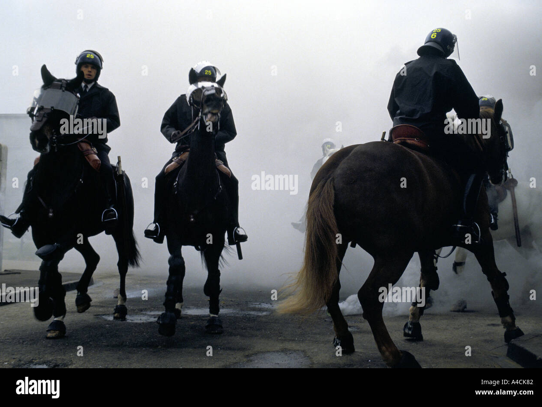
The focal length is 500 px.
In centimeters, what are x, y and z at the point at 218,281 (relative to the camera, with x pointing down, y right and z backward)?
(92, -62, -587)

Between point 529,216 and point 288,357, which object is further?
point 529,216

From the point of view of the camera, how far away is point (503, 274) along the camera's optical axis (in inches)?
205

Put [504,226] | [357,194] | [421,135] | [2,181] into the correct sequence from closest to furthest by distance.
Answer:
1. [357,194]
2. [421,135]
3. [504,226]
4. [2,181]

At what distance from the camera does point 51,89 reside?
16.8 ft

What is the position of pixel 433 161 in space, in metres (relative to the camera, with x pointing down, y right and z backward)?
(-0.39, 1.49, -4.53)

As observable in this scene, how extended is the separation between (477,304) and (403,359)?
4266 mm

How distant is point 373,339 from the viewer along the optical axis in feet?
17.1

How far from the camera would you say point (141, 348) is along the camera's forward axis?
474 cm

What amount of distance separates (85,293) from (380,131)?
11.8 metres

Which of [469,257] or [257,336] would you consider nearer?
[257,336]

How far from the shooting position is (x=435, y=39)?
197 inches

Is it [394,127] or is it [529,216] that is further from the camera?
[529,216]

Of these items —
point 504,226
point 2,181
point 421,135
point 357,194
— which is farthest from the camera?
point 2,181

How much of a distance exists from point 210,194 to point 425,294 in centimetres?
262

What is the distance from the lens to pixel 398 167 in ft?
13.0

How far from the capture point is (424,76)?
4.79 m

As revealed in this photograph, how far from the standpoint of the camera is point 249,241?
16318 millimetres

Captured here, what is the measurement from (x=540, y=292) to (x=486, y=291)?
0.72 m

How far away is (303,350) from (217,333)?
1.18 metres

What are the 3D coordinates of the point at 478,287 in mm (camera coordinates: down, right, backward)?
(1288, 3184, -7566)
